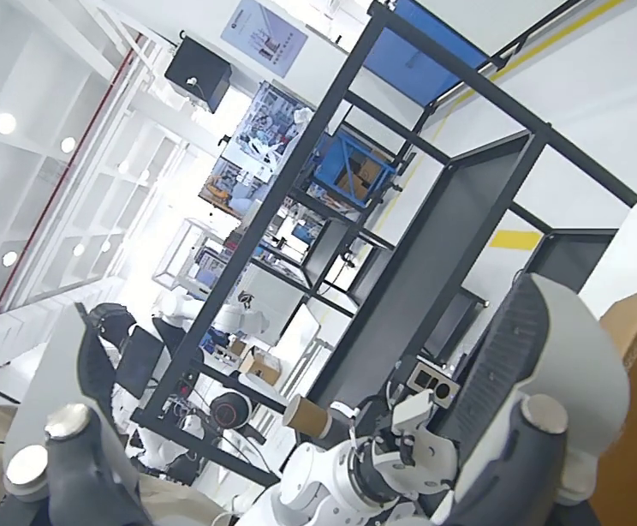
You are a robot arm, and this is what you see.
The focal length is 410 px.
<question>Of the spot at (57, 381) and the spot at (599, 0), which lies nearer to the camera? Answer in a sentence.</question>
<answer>I'd say the spot at (57, 381).</answer>
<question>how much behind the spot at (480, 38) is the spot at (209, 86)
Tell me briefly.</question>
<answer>by 0.69 m</answer>
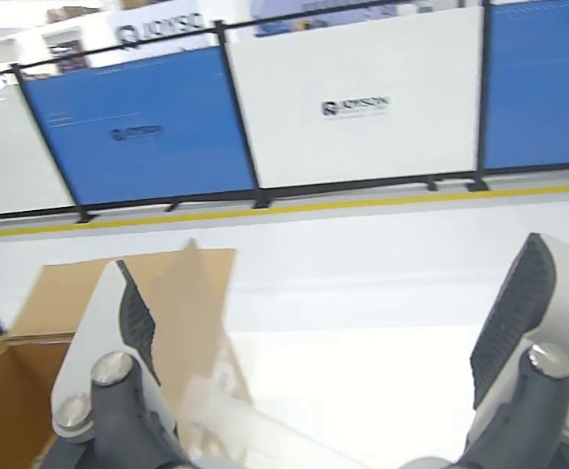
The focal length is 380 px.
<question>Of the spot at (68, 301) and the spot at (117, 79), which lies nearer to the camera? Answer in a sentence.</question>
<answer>I'd say the spot at (68, 301).</answer>
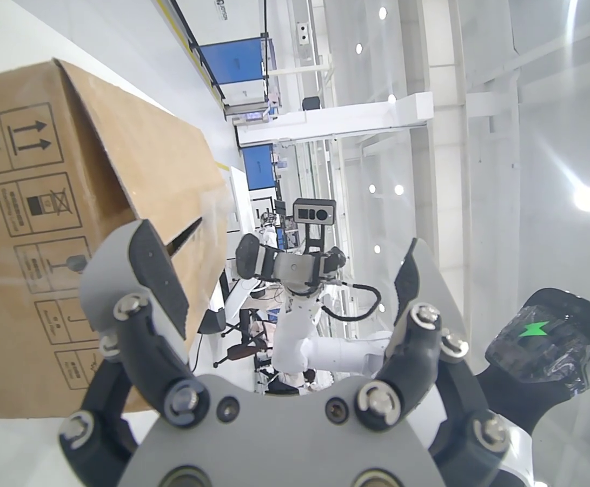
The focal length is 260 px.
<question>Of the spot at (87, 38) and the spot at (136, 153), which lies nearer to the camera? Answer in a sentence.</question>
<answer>I'd say the spot at (136, 153).</answer>
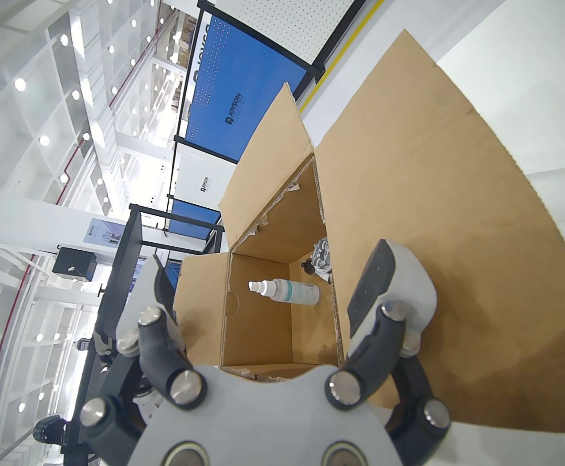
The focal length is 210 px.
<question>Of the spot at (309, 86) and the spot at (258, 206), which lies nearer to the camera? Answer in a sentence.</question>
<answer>I'd say the spot at (258, 206).</answer>
